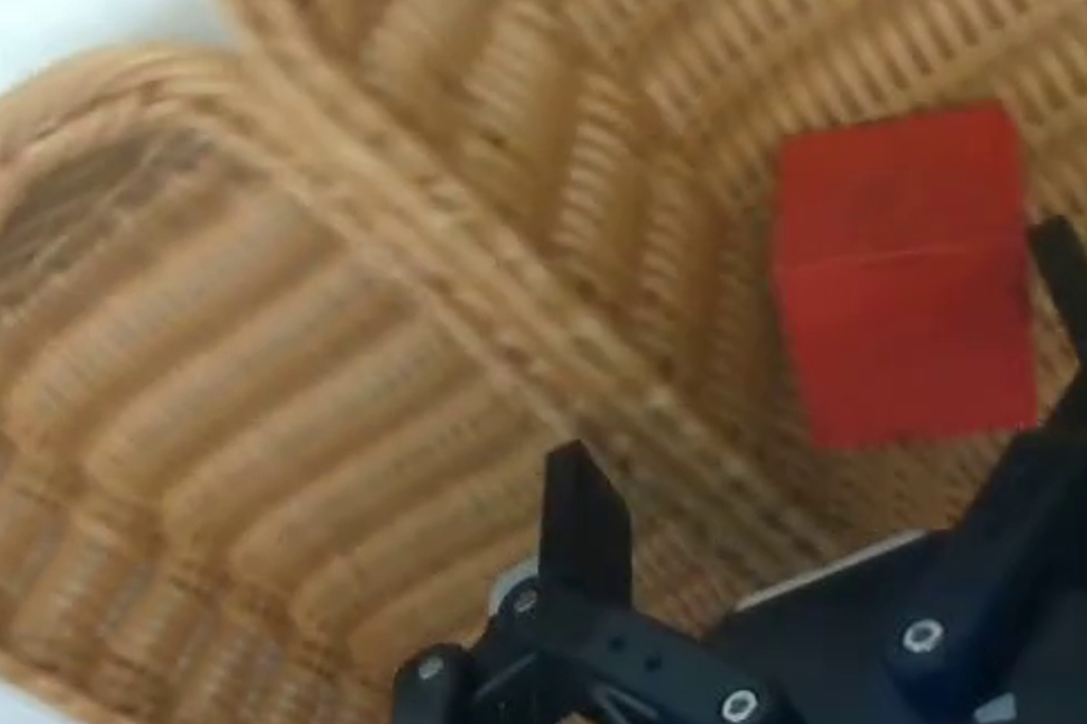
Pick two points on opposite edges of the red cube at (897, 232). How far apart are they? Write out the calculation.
True size ≈ 6.8 cm
Opposite edges: (887, 120), (918, 437)
Apparent size = √((918 − 887)² + (437 − 120)²) = 319 px
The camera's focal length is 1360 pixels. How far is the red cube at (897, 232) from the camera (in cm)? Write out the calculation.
Depth = focal length × true size / apparent size = 1360 × 6.8 / 319 = 29.0 cm
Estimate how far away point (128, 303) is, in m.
0.35
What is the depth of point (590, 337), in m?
0.28
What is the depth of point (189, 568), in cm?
41.0
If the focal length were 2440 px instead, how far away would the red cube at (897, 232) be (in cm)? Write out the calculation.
Depth = focal length × true size / apparent size = 2440 × 6.8 / 319 = 52.0 cm
